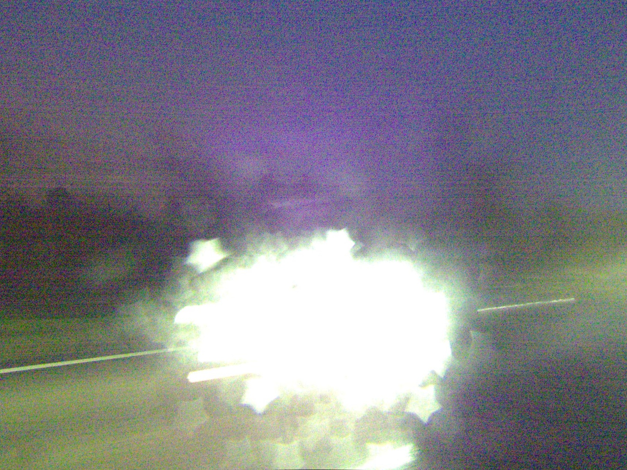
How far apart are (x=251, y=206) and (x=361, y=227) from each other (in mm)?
3710

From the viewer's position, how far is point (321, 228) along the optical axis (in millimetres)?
11161

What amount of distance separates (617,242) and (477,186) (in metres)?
12.2

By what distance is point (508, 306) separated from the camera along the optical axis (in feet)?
15.4

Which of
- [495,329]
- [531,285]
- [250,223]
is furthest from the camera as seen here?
[250,223]

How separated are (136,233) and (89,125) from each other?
2357 mm

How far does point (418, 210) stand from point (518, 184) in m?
6.51

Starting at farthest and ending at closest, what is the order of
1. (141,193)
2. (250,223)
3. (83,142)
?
1. (250,223)
2. (141,193)
3. (83,142)

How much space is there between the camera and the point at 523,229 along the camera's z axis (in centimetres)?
1532

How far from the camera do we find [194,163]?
937 centimetres

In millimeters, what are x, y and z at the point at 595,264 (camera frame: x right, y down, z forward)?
(13574, 1356, 18351)

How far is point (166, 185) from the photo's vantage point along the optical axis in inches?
350

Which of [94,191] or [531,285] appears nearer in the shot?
[531,285]

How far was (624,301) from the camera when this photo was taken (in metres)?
9.41

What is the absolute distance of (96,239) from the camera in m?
8.92

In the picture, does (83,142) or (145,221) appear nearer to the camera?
(83,142)

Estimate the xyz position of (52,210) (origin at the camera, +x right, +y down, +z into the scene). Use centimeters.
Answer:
(-537, -48, 804)

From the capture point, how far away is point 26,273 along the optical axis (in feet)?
23.9

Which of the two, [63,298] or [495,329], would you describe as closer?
[495,329]

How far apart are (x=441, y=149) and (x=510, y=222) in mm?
3989

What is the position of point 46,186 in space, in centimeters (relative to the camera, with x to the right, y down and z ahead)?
(-548, -96, 801)

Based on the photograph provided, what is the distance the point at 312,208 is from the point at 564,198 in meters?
14.0

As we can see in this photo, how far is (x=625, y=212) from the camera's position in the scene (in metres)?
21.3
